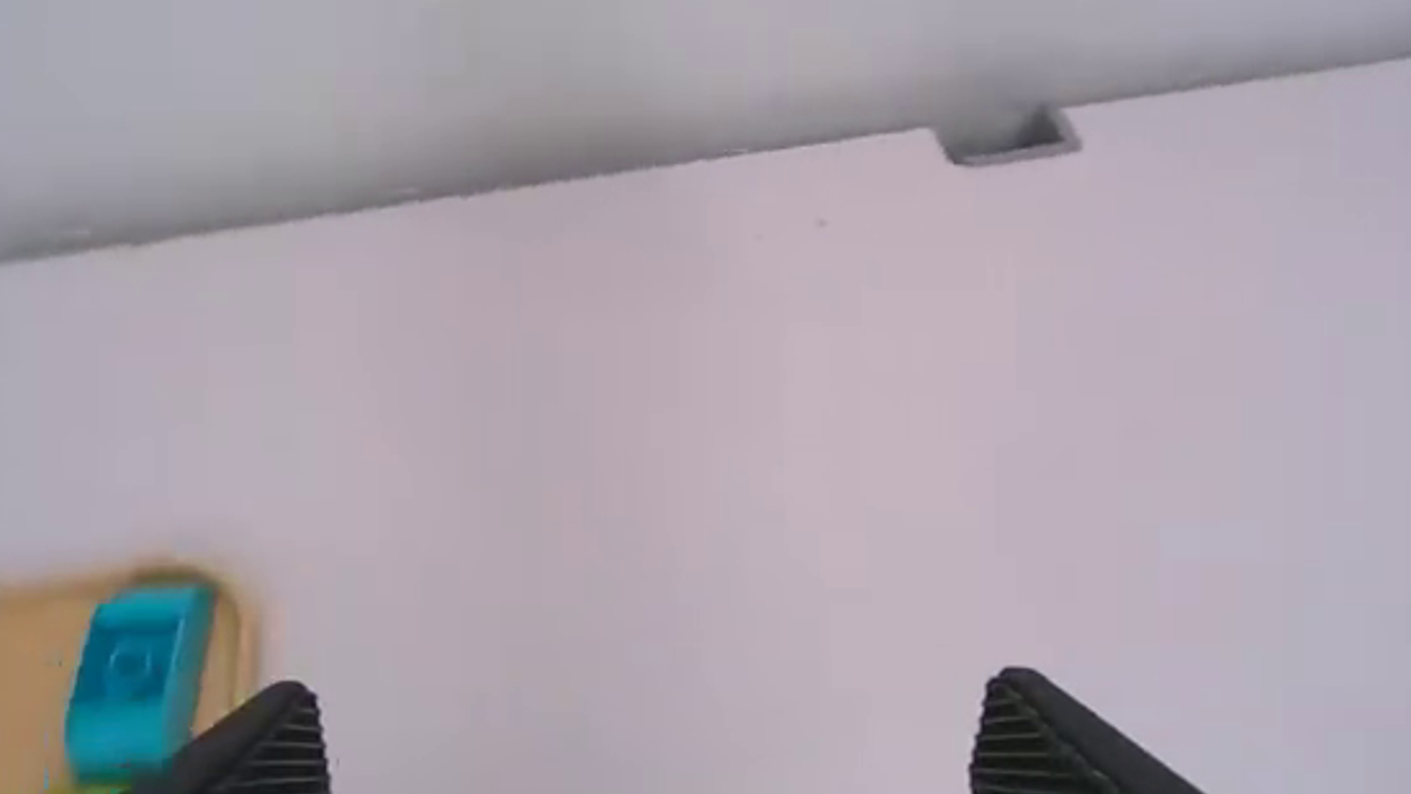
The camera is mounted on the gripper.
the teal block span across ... 4 cm.
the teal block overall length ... 6 cm.
